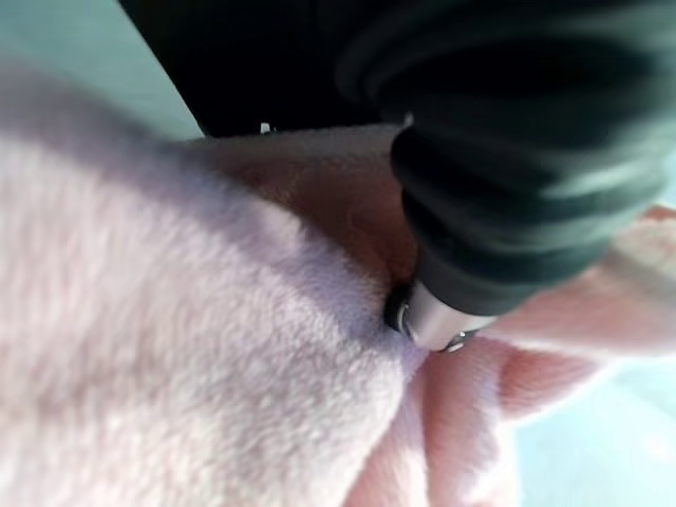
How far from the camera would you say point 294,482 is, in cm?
Roughly 8 centimeters.
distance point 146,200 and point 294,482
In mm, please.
Roughly 71 millimeters.
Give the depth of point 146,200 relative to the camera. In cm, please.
Roughly 7 centimeters.
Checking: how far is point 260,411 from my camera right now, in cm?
Roughly 8 centimeters.
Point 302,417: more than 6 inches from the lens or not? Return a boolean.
False
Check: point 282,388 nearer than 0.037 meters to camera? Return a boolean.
False
